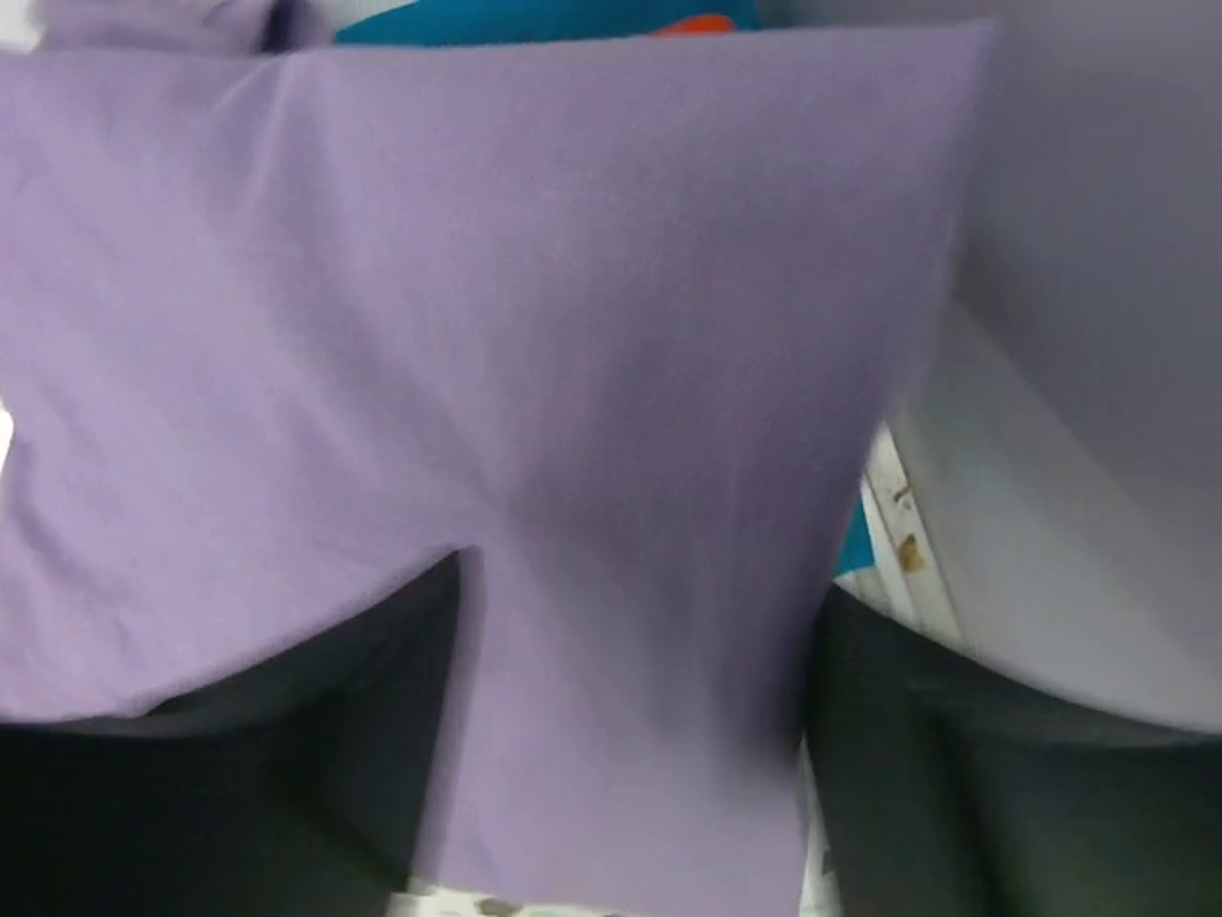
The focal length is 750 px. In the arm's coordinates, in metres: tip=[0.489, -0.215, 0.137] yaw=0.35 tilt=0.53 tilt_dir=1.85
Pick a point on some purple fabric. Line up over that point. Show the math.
Purple fabric: pixel (579, 310)
Where the gripper would land: (619, 560)
Offset right in the picture ≈ -0.007 m
Offset up in the picture ≈ 0.047 m
Picture right, in the arm's axes = (cos(yaw), sin(yaw)) = (cos(0.35), sin(0.35)) = (0.939, 0.343)
Picture up, in the arm's axes = (-sin(yaw), cos(yaw)) = (-0.343, 0.939)
Move = offset right * picture right + offset up * picture up = -0.007 * (0.939, 0.343) + 0.047 * (-0.343, 0.939) = (-0.023, 0.042) m
Goal = tip + move = (0.489, -0.215) + (-0.023, 0.042) = (0.466, -0.173) m
Length of the move = sqrt((-0.023)^2 + 0.042^2) = 0.048 m
Lined up to begin with (within 0.02 m)? 0.048 >= 0.02, so no
